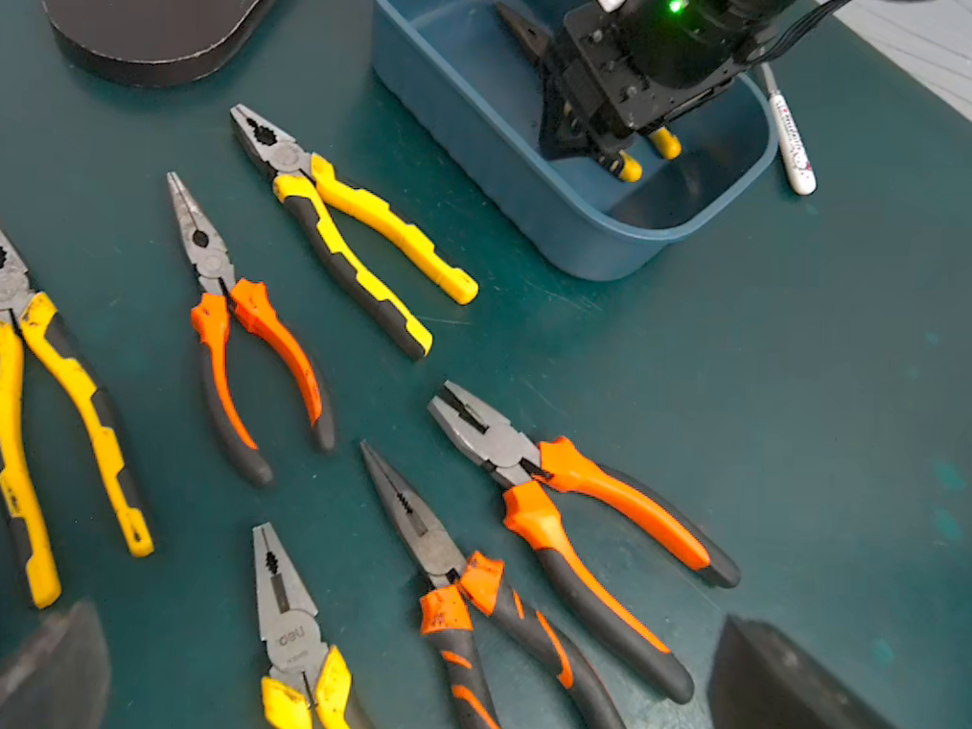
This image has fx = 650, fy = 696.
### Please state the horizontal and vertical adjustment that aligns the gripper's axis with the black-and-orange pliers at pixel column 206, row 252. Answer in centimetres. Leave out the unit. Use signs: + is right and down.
[-10.3, 4.3]

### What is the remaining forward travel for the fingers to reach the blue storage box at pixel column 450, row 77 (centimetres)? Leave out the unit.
29.4

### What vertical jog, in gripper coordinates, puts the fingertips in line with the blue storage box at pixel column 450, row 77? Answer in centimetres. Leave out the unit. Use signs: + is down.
-2.8

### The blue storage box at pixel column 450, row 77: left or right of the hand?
right

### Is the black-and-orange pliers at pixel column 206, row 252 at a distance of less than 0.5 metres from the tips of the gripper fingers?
yes

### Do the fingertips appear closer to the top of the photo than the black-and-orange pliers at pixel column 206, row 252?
no

